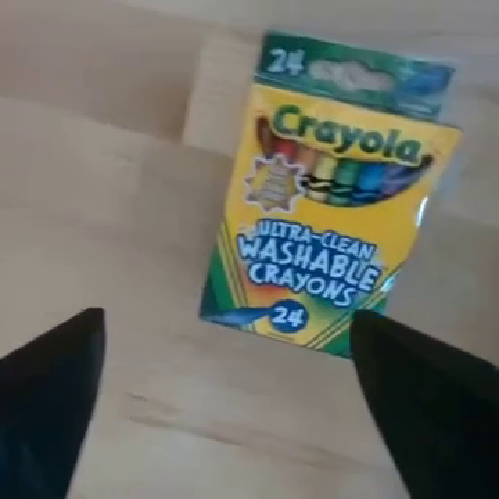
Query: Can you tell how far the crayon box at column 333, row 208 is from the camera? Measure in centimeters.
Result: 16.0 cm
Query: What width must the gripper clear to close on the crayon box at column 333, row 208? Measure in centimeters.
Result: 6.9 cm
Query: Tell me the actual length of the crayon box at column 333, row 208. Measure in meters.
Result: 0.117 m
